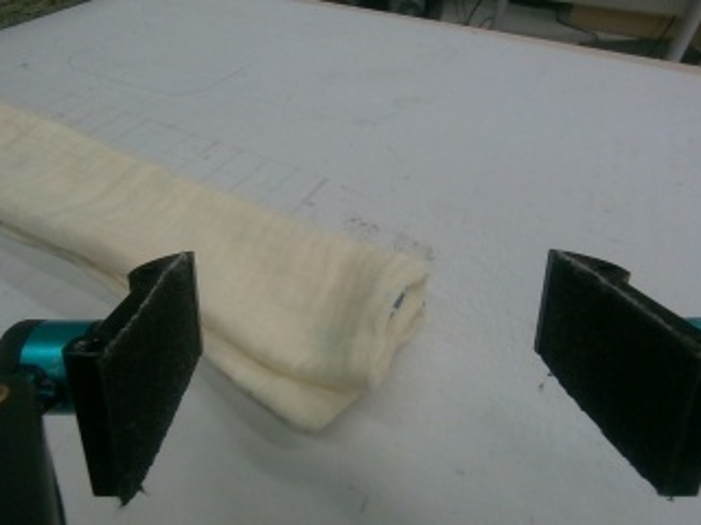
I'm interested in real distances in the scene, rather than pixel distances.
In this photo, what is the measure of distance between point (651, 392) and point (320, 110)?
0.28 m

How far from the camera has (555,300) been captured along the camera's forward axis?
0.10 meters

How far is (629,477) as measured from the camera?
0.15 meters

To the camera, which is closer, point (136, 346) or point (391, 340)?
point (136, 346)

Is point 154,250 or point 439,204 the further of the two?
point 439,204

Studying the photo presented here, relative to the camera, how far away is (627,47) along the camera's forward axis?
2.03m

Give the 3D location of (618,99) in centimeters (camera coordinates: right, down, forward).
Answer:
(18.7, -11.4, 34.3)

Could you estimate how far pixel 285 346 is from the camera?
16.3 cm

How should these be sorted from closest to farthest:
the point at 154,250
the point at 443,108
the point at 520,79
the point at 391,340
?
1. the point at 391,340
2. the point at 154,250
3. the point at 443,108
4. the point at 520,79

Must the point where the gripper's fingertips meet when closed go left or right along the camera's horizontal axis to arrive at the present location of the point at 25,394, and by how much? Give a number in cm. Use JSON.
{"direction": "left", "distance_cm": 4.5}

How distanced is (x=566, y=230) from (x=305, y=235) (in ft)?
0.42

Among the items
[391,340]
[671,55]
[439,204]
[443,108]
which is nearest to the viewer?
[391,340]

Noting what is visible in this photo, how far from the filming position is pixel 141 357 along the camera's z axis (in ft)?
0.25

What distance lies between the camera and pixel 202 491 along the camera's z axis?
144mm

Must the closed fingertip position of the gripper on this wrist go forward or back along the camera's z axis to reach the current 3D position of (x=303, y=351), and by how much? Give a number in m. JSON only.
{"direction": "forward", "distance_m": 0.048}

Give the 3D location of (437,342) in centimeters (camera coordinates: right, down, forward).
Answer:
(3.3, 3.1, 18.9)

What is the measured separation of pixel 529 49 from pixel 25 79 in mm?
405

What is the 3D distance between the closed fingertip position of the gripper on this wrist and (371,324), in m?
0.05

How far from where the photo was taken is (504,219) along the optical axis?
0.800 feet

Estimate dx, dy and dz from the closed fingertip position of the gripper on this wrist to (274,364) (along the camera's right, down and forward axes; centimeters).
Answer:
(-2.7, 2.8, 4.6)

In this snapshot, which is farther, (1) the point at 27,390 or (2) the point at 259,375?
(2) the point at 259,375

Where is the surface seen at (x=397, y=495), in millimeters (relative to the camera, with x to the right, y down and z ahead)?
(14, 72, 147)

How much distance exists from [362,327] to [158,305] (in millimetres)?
85

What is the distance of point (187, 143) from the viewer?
0.942ft

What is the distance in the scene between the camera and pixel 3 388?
61 mm

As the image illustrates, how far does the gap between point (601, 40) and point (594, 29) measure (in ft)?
0.57
